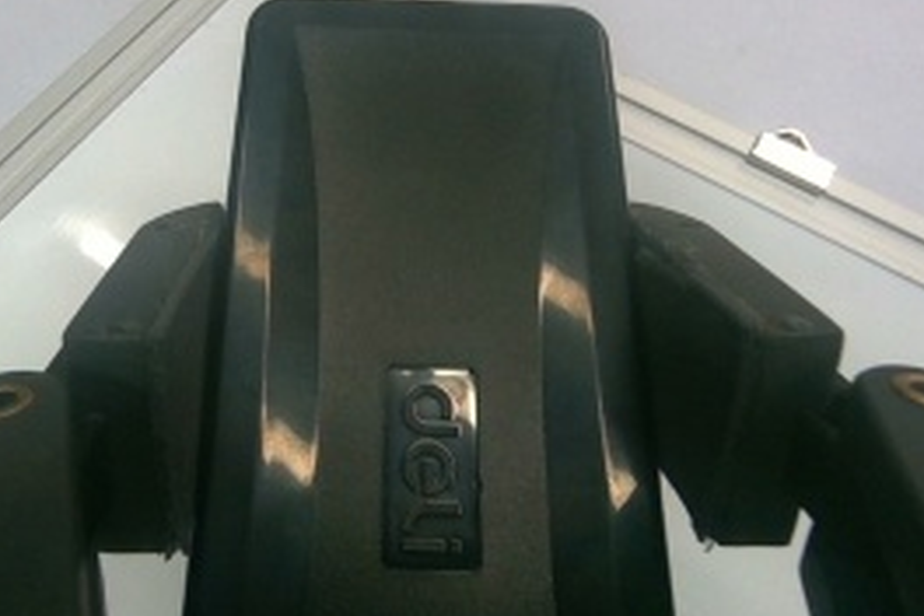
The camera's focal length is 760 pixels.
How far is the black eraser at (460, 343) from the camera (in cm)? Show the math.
Actual span ≈ 4.2 cm
Edges: (225, 343), (631, 343)
Apparent span = 631 - 225 = 406 px
Depth = focal length × actual span / apparent span = 760 × 4.2 / 406 = 7.9 cm
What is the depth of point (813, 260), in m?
0.171
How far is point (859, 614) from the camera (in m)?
0.060
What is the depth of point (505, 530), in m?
0.070
